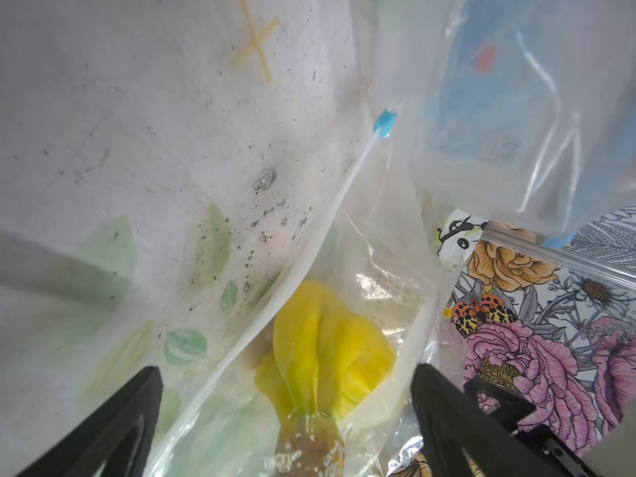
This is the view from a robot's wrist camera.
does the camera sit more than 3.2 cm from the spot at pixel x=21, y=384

yep

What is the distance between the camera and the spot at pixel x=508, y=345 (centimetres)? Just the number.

80.0

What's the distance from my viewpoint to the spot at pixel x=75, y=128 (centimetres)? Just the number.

6.5

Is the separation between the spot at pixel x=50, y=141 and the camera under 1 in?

nope

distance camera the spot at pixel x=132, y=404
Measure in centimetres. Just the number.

7.5

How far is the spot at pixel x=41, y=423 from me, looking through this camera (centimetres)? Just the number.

8.5

